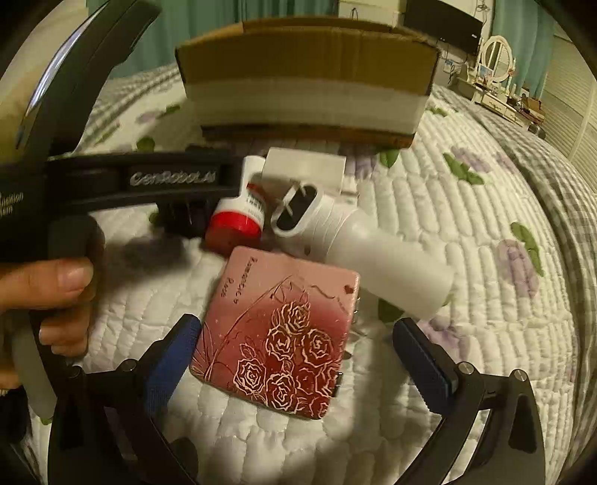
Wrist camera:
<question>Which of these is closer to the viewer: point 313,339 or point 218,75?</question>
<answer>point 313,339</answer>
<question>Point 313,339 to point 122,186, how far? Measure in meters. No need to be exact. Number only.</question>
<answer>0.10</answer>
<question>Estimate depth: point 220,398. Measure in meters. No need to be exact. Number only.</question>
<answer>0.09</answer>
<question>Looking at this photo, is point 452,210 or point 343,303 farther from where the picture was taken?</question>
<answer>point 452,210</answer>
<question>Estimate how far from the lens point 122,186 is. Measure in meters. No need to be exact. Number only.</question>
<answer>0.07</answer>
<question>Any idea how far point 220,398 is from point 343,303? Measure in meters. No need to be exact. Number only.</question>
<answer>0.07</answer>
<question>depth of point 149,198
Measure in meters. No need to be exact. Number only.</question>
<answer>0.08</answer>
